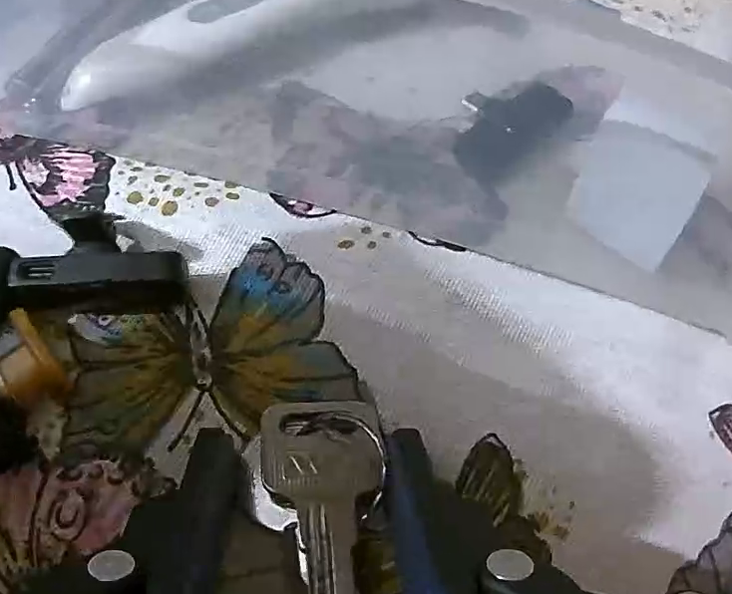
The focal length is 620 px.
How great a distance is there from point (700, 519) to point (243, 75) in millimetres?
141

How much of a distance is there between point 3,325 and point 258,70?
0.084 metres

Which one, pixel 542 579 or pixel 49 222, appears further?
pixel 49 222

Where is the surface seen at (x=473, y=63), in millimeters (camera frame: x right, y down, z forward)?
(20, -42, 105)

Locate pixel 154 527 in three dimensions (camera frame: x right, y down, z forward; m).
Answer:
(-0.031, 0.035, 0.084)

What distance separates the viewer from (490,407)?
0.429 feet

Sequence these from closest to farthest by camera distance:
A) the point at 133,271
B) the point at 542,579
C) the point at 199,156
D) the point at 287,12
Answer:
the point at 542,579
the point at 287,12
the point at 133,271
the point at 199,156

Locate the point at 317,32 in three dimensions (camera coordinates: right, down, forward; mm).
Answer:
(-8, -50, 110)

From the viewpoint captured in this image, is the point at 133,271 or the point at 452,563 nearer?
the point at 452,563

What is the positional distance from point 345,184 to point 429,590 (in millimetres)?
98

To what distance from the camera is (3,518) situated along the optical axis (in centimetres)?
10.9

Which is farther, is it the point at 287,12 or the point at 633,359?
the point at 633,359

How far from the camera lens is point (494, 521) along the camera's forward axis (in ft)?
0.385

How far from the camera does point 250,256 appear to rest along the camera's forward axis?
147 mm

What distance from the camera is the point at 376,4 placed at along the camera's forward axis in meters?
0.100

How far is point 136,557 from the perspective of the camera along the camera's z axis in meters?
0.077

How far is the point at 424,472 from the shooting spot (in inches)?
4.11

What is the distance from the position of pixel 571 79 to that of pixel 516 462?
7.7 cm

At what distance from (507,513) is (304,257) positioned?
0.248 ft

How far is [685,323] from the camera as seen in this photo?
5.69 inches

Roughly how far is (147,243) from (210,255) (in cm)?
1.8

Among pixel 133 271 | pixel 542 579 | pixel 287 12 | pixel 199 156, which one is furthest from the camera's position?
pixel 199 156

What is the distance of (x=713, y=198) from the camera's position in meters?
0.109
